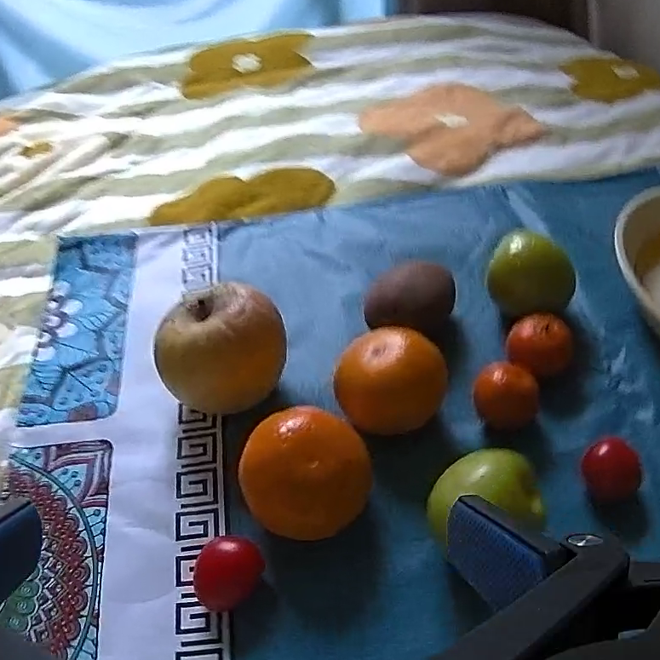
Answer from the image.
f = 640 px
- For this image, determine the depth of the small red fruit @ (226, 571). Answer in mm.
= 275
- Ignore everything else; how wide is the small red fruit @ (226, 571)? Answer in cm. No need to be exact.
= 3
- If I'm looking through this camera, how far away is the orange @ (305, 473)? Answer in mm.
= 276
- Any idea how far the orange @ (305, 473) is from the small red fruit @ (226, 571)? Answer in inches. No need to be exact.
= 2
